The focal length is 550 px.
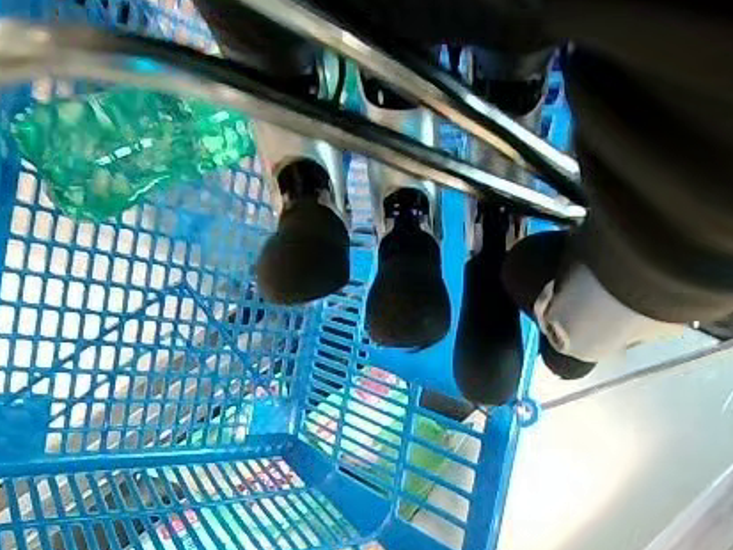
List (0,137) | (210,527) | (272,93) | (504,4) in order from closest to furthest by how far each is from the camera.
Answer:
(504,4), (272,93), (0,137), (210,527)

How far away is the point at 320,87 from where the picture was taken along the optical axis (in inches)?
4.60

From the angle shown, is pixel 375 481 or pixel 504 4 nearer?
pixel 504 4

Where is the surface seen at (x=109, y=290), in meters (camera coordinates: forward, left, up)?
(0.356, 0.156, -0.011)

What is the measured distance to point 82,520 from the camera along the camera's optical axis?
0.284 metres

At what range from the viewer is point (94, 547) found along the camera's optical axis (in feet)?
0.900

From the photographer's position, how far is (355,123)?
99 mm

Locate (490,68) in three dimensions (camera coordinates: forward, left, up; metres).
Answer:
(0.109, -0.023, 0.038)

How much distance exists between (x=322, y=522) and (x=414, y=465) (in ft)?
0.237

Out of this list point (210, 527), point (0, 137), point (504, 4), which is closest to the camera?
point (504, 4)

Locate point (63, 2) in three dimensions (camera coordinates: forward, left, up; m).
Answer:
(0.255, 0.122, 0.109)

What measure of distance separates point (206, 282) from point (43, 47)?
12.26 inches

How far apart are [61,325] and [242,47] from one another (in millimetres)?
293

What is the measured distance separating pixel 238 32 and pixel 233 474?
35.3 centimetres

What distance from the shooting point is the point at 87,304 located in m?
0.356

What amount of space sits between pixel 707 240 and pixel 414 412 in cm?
30.9

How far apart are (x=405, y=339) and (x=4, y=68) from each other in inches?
3.22

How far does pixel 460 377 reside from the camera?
0.418 ft

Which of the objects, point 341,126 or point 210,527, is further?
point 210,527

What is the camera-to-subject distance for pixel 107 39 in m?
0.084

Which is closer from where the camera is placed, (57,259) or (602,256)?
(602,256)

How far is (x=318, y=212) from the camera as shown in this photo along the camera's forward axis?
128mm

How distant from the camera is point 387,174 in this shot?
143 mm
